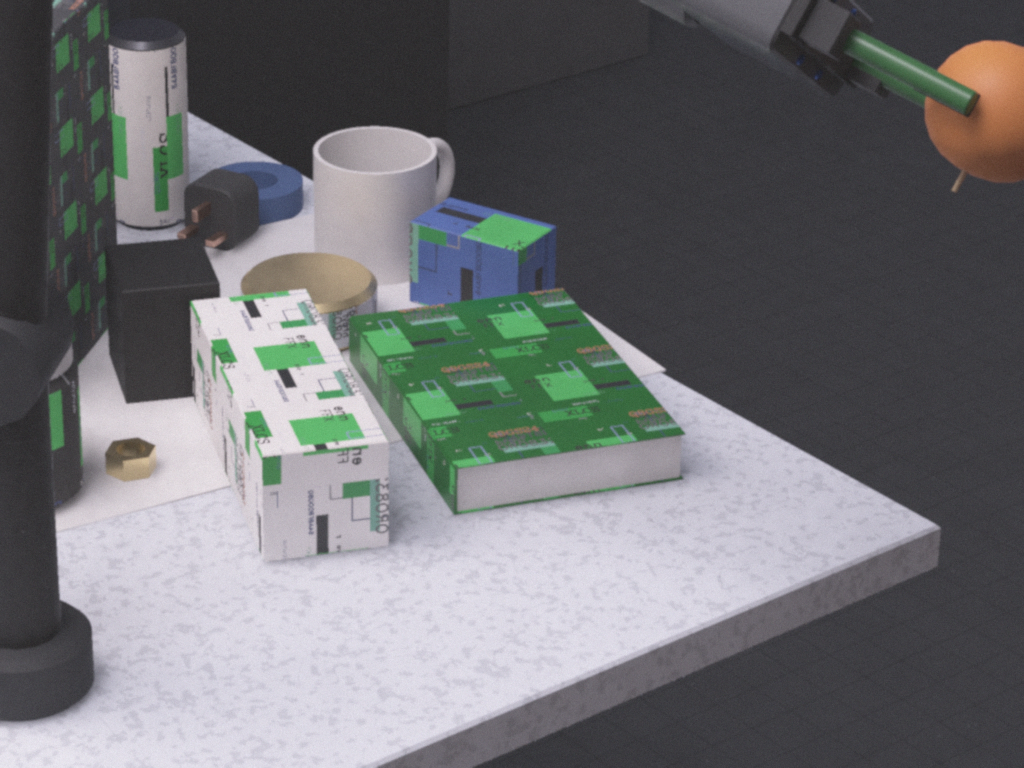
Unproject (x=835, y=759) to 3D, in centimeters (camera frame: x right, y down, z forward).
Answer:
(29.6, 34.4, 283.3)

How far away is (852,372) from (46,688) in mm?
2108

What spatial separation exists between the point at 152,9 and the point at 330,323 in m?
1.30

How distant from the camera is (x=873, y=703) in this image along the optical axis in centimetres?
291.8

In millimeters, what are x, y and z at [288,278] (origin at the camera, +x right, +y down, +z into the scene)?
(-139, -65, 1918)

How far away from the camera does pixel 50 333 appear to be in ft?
4.82

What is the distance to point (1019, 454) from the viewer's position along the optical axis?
336.8 cm

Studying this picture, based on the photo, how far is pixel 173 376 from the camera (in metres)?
1.84

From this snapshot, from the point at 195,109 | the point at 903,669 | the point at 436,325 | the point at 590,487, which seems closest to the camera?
the point at 590,487

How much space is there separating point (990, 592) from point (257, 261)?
4.243 ft

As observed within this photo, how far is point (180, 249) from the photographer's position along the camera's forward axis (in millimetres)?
1859

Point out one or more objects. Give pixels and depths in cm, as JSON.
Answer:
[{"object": "box", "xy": [289, 425], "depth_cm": 167.9}, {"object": "plug", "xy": [221, 209], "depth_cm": 202.2}]

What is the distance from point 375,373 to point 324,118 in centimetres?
148.4

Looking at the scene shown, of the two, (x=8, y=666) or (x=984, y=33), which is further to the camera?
(x=984, y=33)

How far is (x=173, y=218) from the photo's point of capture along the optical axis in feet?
6.77

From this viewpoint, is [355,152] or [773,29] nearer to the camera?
[773,29]

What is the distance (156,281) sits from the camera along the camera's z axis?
1.82m

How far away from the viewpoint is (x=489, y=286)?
193.3cm
